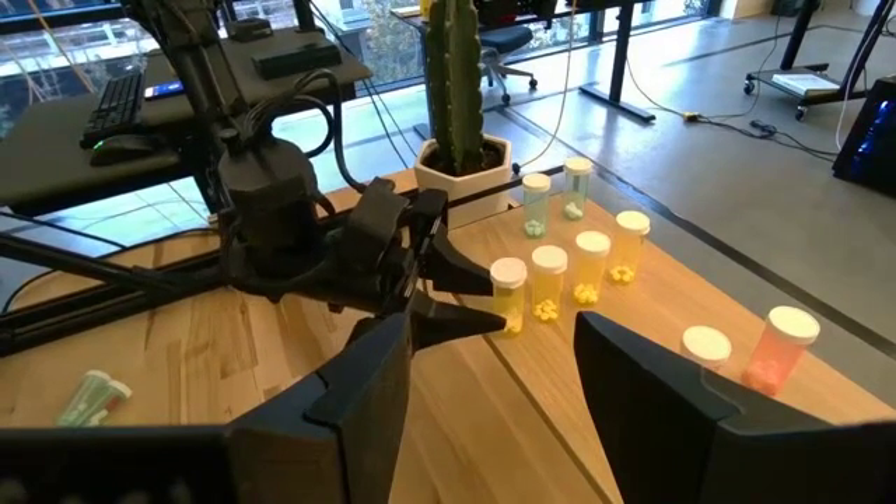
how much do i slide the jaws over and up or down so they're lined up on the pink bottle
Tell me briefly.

The move is 19.1cm right and 8.4cm down.

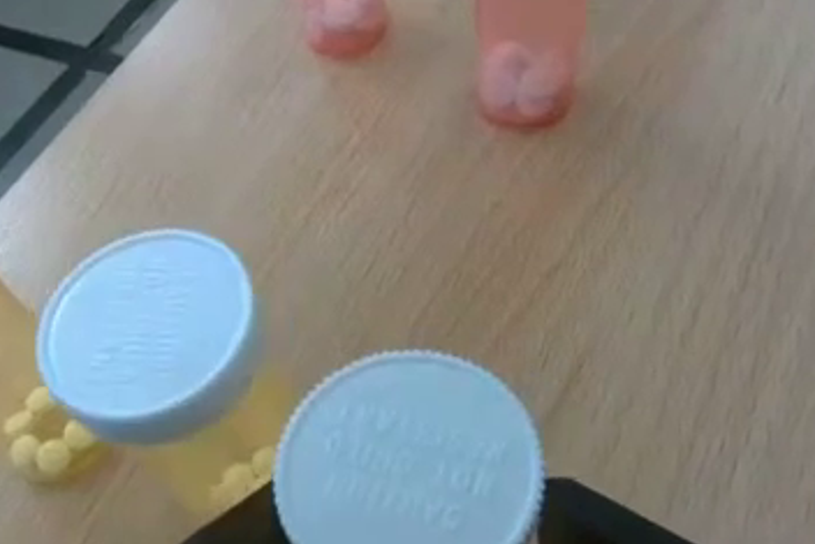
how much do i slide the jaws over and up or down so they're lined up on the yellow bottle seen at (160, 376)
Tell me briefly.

The move is 3.2cm left and 2.9cm up.

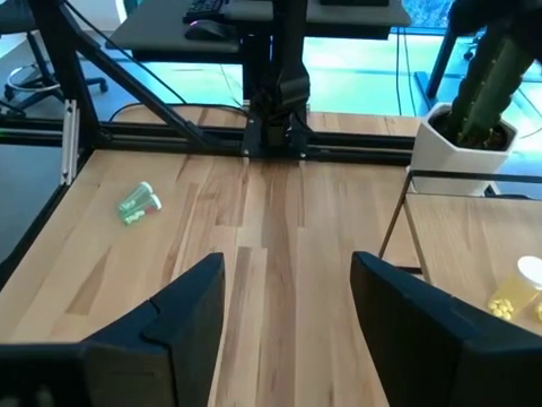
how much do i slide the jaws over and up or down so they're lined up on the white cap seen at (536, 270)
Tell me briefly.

The move is 20.2cm right and 9.1cm down.

